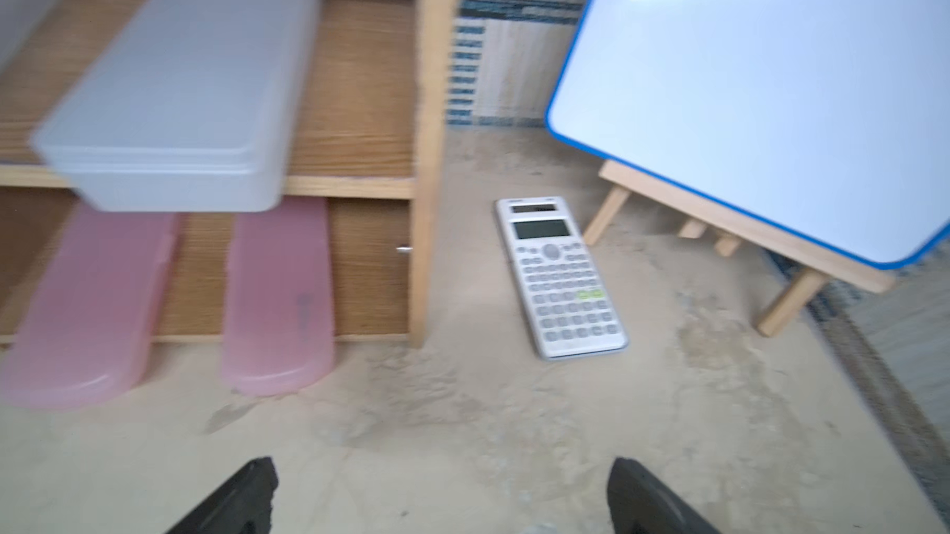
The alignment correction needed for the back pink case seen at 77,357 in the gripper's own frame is 24.6 centimeters left and 5.9 centimeters down.
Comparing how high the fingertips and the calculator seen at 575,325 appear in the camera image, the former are lower.
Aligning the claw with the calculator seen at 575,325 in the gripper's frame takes 11.5 centimeters right and 8.2 centimeters down.
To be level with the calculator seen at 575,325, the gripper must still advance 20.2 centimeters.
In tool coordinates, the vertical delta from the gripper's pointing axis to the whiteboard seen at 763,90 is 9.1 centimeters up.
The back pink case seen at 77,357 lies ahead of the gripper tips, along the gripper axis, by 12.5 centimeters.
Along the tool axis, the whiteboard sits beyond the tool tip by 23.4 centimeters.
